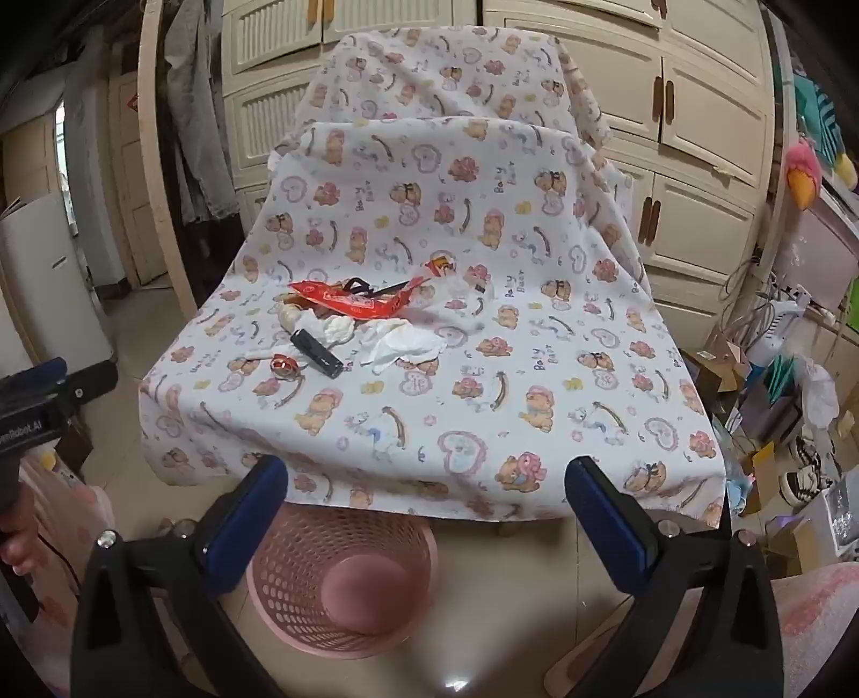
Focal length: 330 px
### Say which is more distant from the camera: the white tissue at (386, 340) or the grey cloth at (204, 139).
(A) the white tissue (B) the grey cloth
B

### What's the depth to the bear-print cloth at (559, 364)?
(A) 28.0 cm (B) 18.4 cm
A

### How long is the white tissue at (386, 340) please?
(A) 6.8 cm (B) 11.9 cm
A

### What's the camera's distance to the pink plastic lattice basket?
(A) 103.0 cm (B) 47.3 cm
B

